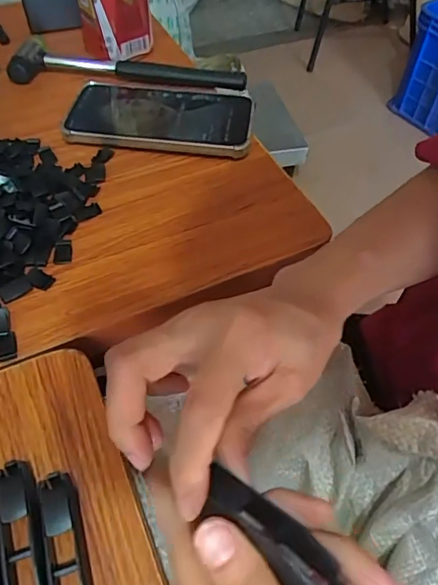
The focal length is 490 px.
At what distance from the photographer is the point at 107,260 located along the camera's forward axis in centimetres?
35.7

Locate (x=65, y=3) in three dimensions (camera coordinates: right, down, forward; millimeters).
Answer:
(-171, -323, 519)

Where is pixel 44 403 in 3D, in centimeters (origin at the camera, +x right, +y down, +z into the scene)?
(-10.3, 6.4, 29.3)

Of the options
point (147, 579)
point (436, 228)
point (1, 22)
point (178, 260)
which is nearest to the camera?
point (147, 579)

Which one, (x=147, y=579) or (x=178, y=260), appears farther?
(x=178, y=260)

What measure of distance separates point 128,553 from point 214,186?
10.43 inches

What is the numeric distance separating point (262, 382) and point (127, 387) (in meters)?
0.061

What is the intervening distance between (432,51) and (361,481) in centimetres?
117.8

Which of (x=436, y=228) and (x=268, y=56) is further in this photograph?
(x=268, y=56)

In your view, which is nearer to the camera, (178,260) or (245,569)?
(245,569)

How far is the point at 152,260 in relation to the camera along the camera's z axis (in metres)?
0.359

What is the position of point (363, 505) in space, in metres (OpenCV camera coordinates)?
(0.109, 0.159, 0.386)

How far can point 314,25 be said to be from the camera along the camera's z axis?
1729 mm

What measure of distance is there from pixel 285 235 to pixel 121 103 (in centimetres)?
20.6

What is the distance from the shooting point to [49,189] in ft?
1.278

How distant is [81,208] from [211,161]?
0.120 metres

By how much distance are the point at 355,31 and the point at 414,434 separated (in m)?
1.632

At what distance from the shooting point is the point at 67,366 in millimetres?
306

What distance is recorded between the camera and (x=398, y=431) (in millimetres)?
314

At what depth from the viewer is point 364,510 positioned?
1.264 ft

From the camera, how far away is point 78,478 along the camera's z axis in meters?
0.269

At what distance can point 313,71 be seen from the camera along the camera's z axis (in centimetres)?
147.9

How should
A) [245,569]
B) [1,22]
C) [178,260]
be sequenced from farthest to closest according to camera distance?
1. [1,22]
2. [178,260]
3. [245,569]
